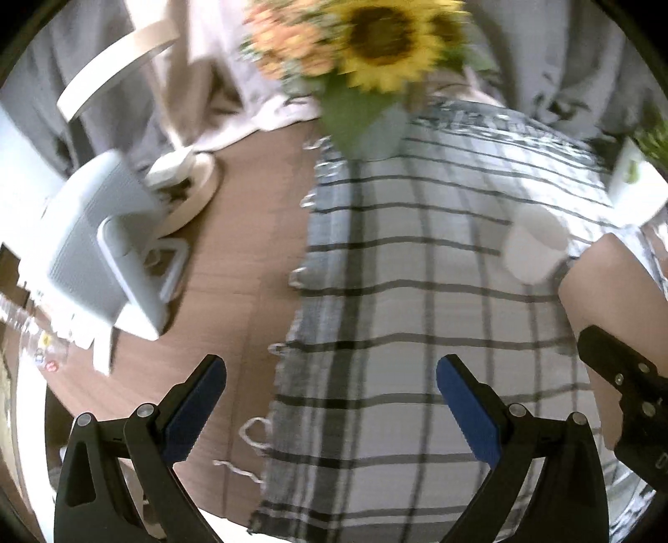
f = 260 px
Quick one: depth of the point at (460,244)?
~253 millimetres
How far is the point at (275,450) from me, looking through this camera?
~187 millimetres
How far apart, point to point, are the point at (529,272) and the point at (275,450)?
~293 millimetres
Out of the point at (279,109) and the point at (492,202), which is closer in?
The point at (492,202)
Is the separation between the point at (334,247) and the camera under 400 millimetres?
Yes
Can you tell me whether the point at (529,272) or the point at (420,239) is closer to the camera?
The point at (529,272)
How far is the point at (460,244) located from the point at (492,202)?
~97 millimetres
